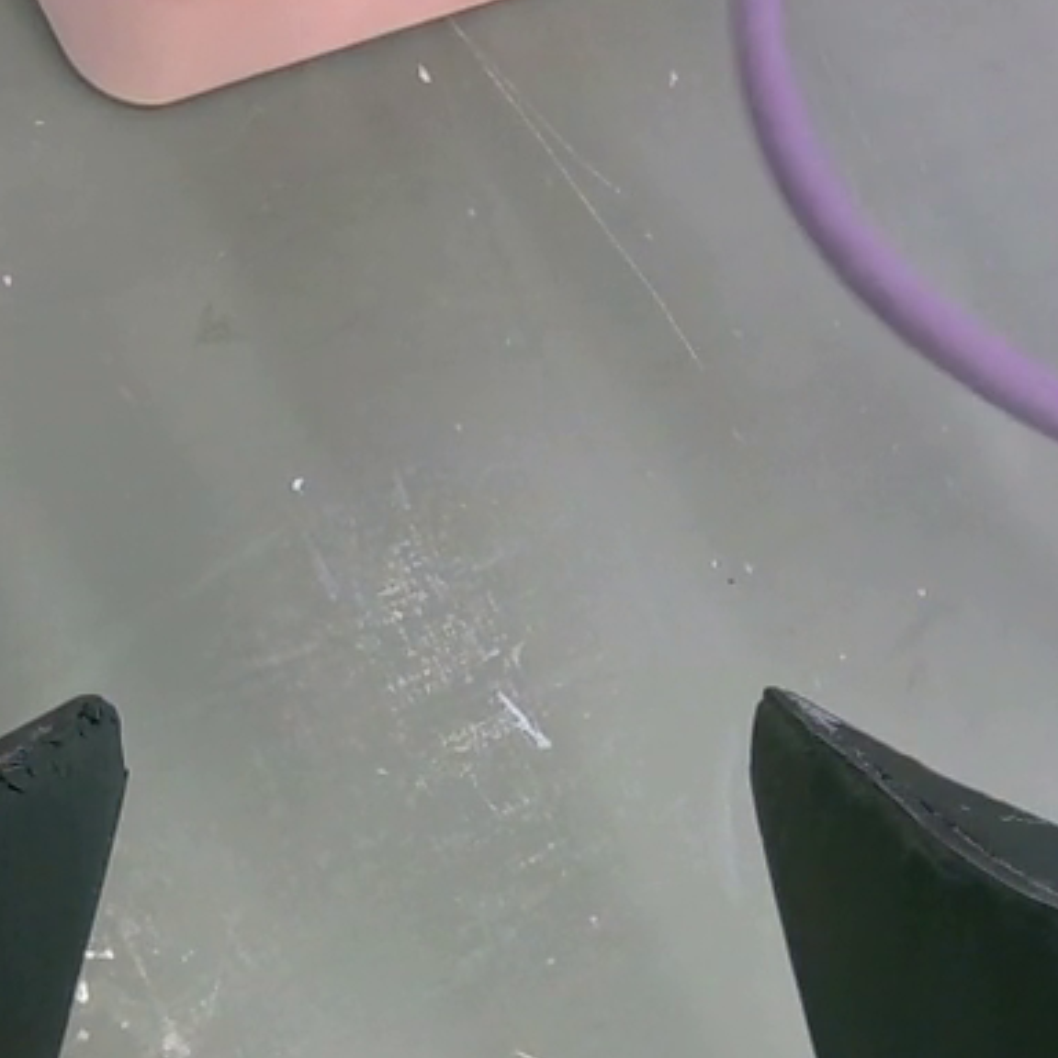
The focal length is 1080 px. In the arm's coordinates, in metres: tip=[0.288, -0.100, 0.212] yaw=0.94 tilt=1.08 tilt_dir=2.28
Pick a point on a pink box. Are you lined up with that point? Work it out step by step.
Pink box: at (155, 34)
Where the gripper would land if lowered vertically: (183, 739)
Gap right in the image ≈ -0.025 m
Gap up in the image ≈ 0.191 m
Image right, in the arm's axes = (cos(yaw), sin(yaw)) = (cos(0.94), sin(0.94)) = (0.590, 0.808)
Image up, in the arm's axes = (-sin(yaw), cos(yaw)) = (-0.808, 0.590)
Move = gap right × image right + gap up × image up = -0.025 × (0.590, 0.808) + 0.191 × (-0.808, 0.590) = (-0.169, 0.092) m
Goal = tip + move = (0.288, -0.100) + (-0.169, 0.092) = (0.119, -0.008) m
Length of the move = √((-0.169)² + 0.092²) = 0.192 m
Lined up (within 0.02 m)? 0.192 ≥ 0.02, so no
